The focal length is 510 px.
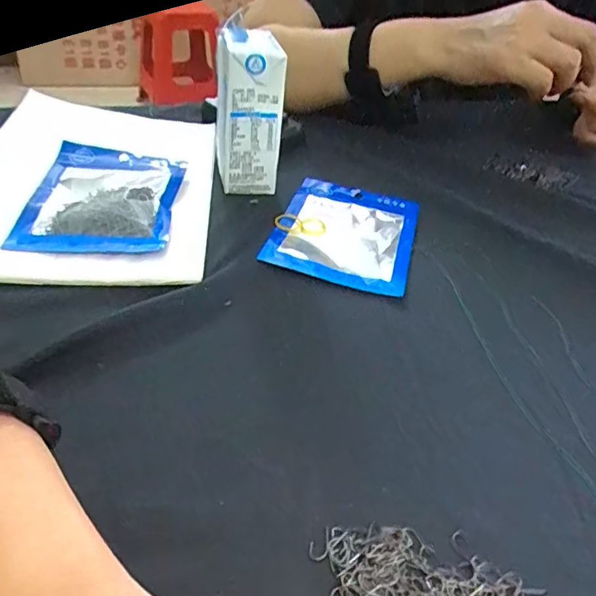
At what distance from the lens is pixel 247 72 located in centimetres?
33.6

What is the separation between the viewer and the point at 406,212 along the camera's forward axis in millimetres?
414

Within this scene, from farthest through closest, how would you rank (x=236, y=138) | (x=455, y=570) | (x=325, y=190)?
(x=325, y=190) > (x=236, y=138) > (x=455, y=570)

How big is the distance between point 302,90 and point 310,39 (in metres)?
0.045

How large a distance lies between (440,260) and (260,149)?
15.6 centimetres

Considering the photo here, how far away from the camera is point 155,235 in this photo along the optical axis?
0.324 m

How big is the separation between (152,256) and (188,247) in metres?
0.090

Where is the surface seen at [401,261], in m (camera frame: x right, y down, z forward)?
(0.072, -0.025, 0.354)

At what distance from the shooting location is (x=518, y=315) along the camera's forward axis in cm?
33.5

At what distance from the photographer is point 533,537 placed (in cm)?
21.3

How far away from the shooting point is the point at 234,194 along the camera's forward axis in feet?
1.328

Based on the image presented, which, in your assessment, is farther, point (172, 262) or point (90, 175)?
point (90, 175)

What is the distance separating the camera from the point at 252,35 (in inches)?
13.99

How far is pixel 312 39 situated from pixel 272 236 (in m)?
0.223

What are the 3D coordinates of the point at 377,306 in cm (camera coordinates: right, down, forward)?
(5.1, 0.5, 32.4)

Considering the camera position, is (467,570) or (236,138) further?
(236,138)

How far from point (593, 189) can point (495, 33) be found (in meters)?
0.173

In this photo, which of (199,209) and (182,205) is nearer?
(182,205)

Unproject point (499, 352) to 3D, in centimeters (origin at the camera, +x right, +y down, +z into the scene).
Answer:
(12.2, 3.3, 30.8)

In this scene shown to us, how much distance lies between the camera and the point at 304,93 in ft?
1.627

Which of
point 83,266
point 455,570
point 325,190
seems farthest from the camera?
point 325,190

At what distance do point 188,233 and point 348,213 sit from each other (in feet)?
0.427

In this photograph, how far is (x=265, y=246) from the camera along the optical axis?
0.344 meters
